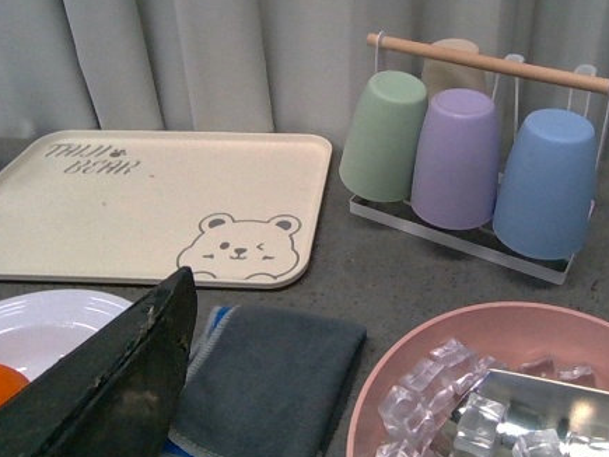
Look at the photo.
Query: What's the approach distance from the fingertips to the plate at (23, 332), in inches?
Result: 8.8 in
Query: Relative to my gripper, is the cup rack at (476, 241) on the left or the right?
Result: Right
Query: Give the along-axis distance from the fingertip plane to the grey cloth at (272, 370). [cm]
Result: 19.5 cm
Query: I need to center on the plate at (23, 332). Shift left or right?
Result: Left
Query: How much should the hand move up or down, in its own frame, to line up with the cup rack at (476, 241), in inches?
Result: 10.5 in down
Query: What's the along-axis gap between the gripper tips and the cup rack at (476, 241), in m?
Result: 0.345 m
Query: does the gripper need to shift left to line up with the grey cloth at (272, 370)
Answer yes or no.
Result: Yes
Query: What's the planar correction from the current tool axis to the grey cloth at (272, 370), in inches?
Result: 3.0 in to the left, 10.4 in down
